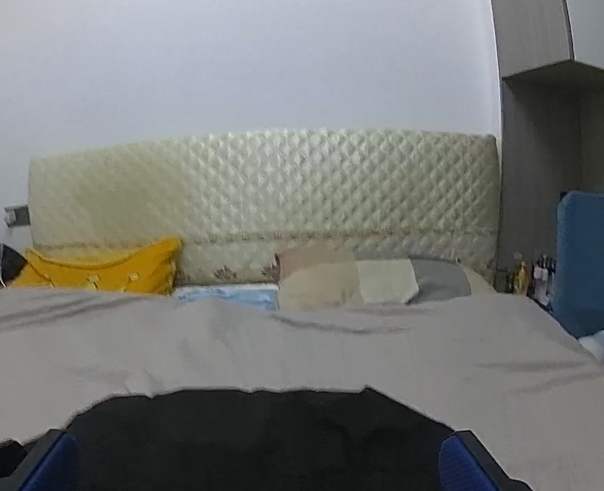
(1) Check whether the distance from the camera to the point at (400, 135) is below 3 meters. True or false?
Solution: True.
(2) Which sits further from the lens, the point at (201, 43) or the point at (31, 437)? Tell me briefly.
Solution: It would be the point at (201, 43).
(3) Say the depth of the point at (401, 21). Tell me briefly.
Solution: 1.41 meters or so.
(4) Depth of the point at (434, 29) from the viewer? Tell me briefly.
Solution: It's 1.41 meters away.
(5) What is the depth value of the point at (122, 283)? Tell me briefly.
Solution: Looks like 1.21 meters.
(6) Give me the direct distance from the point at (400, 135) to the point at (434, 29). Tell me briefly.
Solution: Somewhere around 0.48 meters.
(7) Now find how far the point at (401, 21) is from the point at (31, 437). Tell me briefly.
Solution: Best guess: 1.66 meters.
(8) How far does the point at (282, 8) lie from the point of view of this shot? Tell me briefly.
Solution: I'd estimate 1.39 meters.
